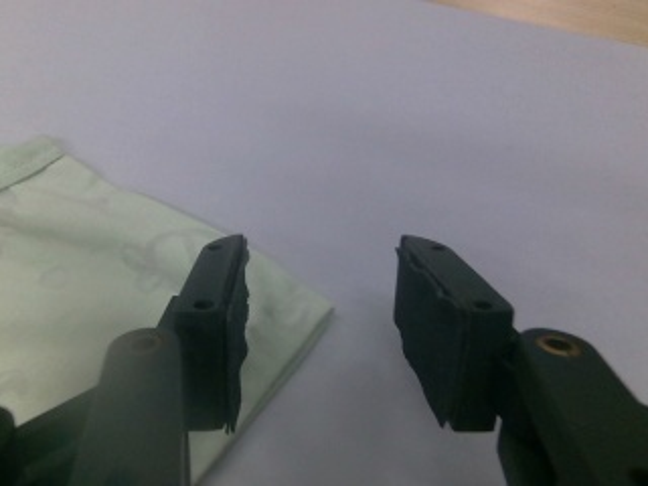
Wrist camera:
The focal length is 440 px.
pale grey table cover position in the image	(482,130)
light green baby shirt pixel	(7,274)
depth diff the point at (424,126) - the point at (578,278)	2.7cm
